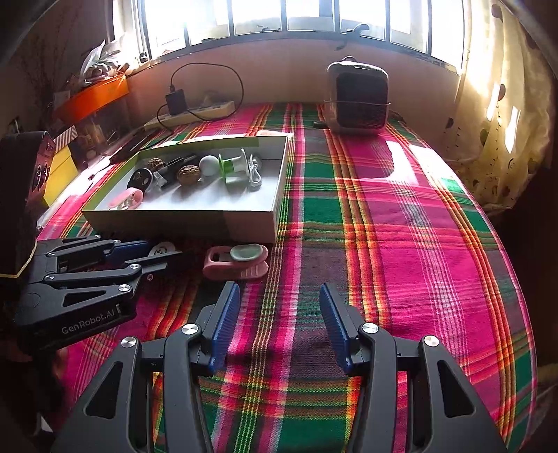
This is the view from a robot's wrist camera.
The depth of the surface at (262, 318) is 5.4in.
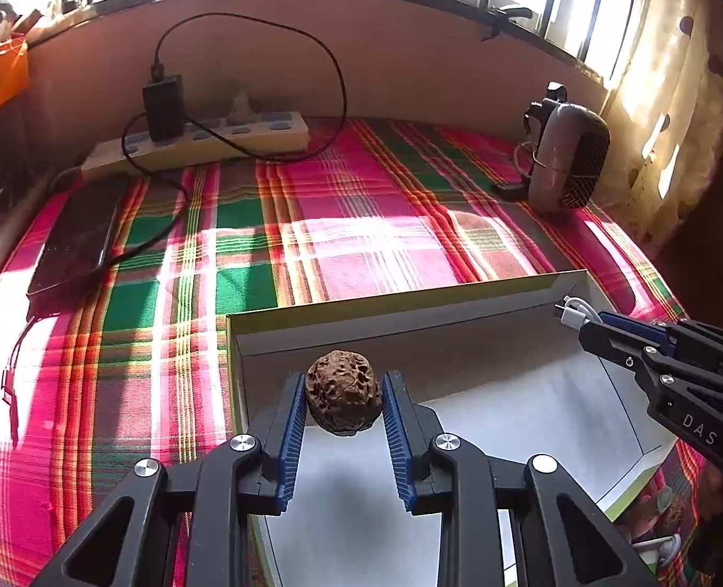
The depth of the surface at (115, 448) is 4.3in.
